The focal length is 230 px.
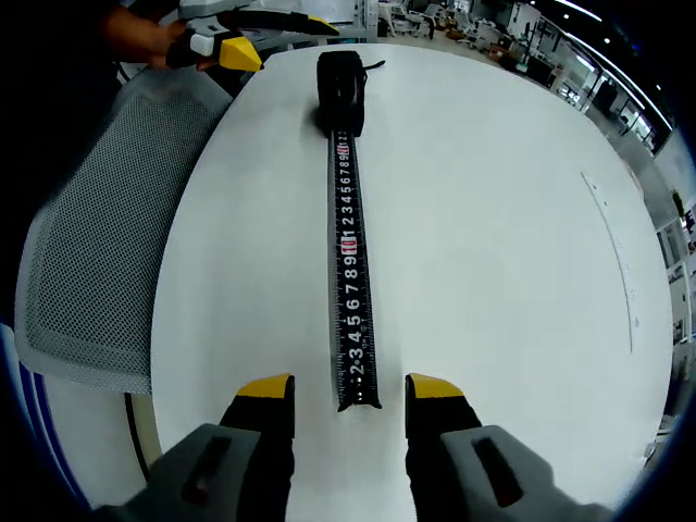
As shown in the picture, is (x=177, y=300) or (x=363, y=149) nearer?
(x=177, y=300)

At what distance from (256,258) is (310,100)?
229mm

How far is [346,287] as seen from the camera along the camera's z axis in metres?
0.14

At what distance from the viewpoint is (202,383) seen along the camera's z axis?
132mm

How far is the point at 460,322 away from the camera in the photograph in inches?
5.79

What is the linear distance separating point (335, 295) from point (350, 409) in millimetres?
77

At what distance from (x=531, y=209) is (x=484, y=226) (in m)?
0.08

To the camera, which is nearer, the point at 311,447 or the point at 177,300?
the point at 311,447

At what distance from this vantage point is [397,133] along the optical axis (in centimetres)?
21.3

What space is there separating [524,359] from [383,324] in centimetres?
12.3

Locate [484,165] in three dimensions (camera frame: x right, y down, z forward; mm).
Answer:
(141, -110, 199)

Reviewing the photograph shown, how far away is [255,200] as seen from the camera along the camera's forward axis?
0.607 feet

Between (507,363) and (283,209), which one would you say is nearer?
(507,363)

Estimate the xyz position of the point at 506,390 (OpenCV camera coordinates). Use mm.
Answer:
(117, 93, 127)

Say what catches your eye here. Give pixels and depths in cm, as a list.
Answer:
- blade (350,273): 14.6 cm
- case (339,76): 15.2 cm

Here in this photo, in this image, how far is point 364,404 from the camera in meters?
0.12

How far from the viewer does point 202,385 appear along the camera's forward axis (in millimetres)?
132

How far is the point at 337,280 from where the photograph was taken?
5.70 inches
